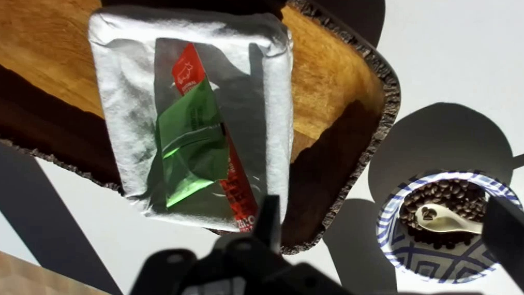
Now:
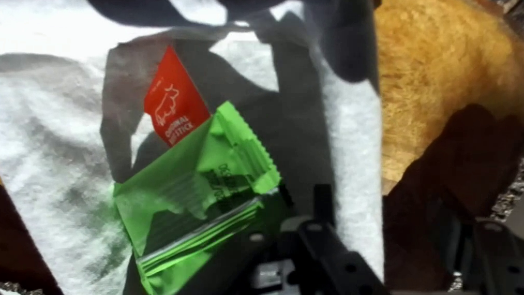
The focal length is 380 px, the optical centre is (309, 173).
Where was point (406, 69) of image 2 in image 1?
[325, 74]
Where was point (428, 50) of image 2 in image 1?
[336, 66]
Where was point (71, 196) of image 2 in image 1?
[132, 115]
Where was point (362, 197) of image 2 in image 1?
[277, 135]
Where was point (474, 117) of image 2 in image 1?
[357, 108]
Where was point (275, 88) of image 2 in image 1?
[248, 73]
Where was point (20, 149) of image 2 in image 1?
[114, 86]
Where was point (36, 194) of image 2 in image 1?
[117, 110]
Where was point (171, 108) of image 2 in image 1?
[187, 75]
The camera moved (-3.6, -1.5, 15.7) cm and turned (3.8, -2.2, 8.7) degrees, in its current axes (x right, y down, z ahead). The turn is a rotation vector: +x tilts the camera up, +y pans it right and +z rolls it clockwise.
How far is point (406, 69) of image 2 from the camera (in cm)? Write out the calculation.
Same point in image 1: (325, 74)
Lens distortion: small
Without the rotation = (325, 74) rotated by (-3.8, 2.2, -8.7) degrees = (326, 98)
Disparity in x = 326 - 406 = -80 px
Pixels from centre = 326 - 309 = 17 px
Depth = (focal length · move right - pixels from centre · move ahead) / disparity = (380 · (-3.6) - 17 · 15.7) / (-80) = (-1368 - 266.9) / (-80) = -1634.9 / (-80) = 20.4 cm
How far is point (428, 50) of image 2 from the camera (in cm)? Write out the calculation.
Same point in image 1: (336, 66)
Lens distortion: small
Without the rotation = (336, 66) rotated by (-3.8, 2.2, -8.7) degrees = (336, 89)
Disparity in x = 336 - 428 = -92 px
Pixels from centre = 336 - 309 = 27 px
Depth = (focal length · move right - pixels from centre · move ahead) / disparity = (380 · (-3.6) - 27 · 15.7) / (-92) = (-1368 - 423.9) / (-92) = -1791.9 / (-92) = 19.5 cm
